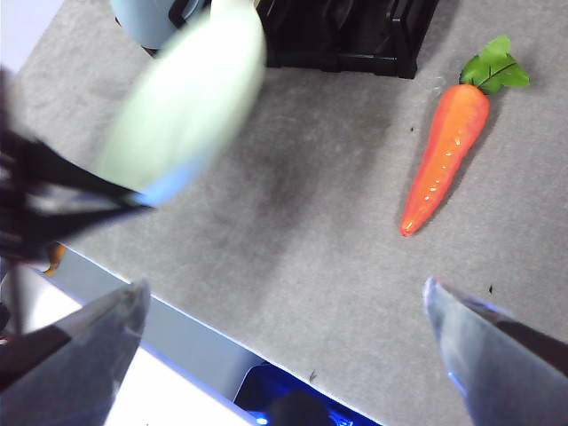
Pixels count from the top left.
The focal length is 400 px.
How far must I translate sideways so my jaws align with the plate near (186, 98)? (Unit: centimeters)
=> 9.2 cm to the left
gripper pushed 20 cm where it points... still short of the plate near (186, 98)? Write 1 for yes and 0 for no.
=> 1
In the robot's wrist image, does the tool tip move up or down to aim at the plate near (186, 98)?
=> up
